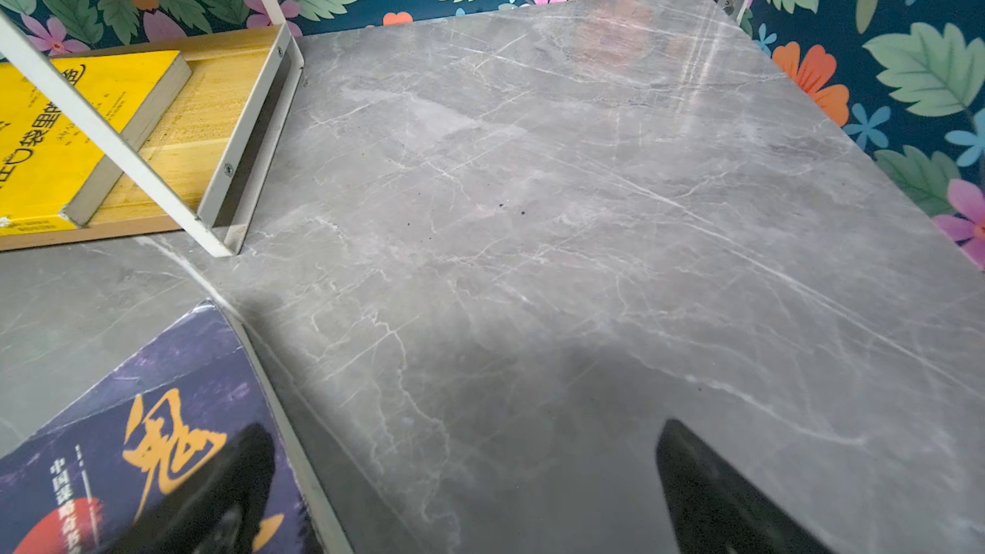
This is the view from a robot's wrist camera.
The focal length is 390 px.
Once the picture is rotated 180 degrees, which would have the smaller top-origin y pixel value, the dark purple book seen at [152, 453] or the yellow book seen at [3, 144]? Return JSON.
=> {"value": "the dark purple book"}
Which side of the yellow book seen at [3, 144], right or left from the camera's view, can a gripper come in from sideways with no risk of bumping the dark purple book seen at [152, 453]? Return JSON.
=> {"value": "left"}
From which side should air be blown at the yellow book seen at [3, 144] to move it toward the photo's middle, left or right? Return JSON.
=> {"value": "left"}
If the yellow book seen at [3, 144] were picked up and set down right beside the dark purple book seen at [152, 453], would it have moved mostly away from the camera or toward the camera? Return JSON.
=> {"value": "toward the camera"}
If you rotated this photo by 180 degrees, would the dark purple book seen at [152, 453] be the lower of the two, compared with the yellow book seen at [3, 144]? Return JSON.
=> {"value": "no"}
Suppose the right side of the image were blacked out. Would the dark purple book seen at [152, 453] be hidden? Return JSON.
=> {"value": "no"}
